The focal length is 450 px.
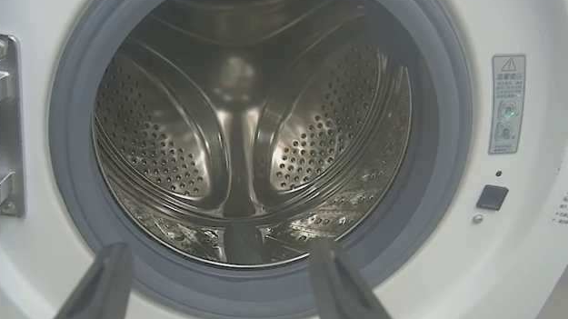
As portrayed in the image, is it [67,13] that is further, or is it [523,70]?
[523,70]

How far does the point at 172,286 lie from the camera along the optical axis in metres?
0.377

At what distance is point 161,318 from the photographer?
387 millimetres

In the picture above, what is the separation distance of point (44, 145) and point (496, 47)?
0.323 meters

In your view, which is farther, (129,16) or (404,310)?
(404,310)

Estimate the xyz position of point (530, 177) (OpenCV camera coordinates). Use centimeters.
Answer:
(19.8, 1.5, 38.7)

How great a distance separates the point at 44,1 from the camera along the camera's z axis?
26.0cm

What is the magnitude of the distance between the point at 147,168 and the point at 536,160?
17.89 inches

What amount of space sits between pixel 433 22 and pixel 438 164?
0.111 metres

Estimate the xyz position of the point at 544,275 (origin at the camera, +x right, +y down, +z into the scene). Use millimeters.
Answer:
(229, 103, 418)

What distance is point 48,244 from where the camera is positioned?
33.0 cm

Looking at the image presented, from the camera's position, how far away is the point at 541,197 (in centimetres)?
38.5

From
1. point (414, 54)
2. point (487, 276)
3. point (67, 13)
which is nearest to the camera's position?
point (67, 13)

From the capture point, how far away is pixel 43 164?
302 mm

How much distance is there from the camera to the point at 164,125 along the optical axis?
0.609 m

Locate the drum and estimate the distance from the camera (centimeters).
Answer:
(244, 128), 62.3 centimeters

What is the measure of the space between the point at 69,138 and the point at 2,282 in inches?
5.31

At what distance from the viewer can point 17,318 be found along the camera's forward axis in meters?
0.337
